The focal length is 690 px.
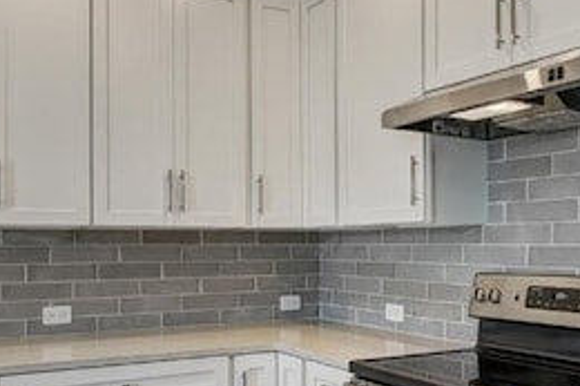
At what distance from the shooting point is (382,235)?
319 cm

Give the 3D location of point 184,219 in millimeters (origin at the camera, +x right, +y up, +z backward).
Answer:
(-453, -119, -2907)

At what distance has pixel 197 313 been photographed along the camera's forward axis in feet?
10.7

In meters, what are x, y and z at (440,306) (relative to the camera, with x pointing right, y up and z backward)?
(0.61, -0.47, -2.82)

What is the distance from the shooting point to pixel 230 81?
3057 millimetres

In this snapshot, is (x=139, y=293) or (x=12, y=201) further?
(x=139, y=293)

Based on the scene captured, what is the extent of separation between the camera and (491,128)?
2446 millimetres

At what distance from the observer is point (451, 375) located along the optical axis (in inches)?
79.8

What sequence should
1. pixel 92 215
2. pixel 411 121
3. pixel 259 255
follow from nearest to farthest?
1. pixel 411 121
2. pixel 92 215
3. pixel 259 255

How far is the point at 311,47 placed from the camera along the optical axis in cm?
315

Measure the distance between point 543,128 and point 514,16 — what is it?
414mm

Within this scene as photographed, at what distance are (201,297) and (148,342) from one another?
56 cm

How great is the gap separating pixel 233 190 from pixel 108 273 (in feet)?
2.22

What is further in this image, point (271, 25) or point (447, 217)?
point (271, 25)

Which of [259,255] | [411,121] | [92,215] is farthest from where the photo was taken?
[259,255]

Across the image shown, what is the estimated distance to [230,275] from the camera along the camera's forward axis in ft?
11.0

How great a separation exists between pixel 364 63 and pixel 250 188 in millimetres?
739

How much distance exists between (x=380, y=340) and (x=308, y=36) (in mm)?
1386

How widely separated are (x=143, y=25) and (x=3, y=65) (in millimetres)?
592

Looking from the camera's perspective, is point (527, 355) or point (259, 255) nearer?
point (527, 355)

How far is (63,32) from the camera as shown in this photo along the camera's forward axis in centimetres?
272

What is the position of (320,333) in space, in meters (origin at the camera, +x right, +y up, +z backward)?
(0.13, -0.63, -3.02)

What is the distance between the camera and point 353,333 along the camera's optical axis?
3011mm
